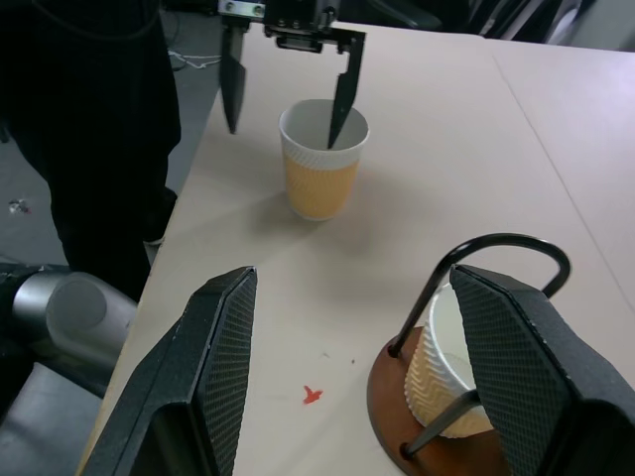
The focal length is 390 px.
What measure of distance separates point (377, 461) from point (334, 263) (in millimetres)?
149

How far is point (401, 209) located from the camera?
1.226ft

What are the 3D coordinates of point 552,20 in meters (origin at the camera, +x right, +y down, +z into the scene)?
(0.586, -0.532, 0.946)

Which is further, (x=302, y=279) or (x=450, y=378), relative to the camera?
(x=302, y=279)

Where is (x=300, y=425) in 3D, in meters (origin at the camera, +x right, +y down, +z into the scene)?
(-0.008, 0.120, 0.249)

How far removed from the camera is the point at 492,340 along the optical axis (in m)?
0.081

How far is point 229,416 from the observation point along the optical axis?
0.073 metres

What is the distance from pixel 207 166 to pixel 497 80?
437 millimetres

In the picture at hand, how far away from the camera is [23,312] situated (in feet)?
1.255

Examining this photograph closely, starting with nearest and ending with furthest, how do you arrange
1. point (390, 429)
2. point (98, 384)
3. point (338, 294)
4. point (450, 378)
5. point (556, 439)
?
point (556, 439) < point (450, 378) < point (390, 429) < point (338, 294) < point (98, 384)

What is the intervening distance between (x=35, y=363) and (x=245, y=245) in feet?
0.862

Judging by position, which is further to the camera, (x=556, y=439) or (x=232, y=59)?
(x=232, y=59)

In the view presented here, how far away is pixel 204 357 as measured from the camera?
6.6 cm

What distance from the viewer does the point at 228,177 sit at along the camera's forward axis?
0.384 m

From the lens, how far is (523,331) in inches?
2.74

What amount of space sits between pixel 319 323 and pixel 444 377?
4.82 inches

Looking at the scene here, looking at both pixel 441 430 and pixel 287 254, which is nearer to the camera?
pixel 441 430

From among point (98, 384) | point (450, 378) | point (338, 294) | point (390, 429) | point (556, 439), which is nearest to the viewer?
point (556, 439)

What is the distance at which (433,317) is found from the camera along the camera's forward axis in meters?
0.196

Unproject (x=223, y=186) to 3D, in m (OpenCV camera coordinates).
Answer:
(-0.084, -0.049, 0.375)

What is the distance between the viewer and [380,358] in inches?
10.73

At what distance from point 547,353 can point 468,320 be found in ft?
0.102

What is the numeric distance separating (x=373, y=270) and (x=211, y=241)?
13.9 centimetres
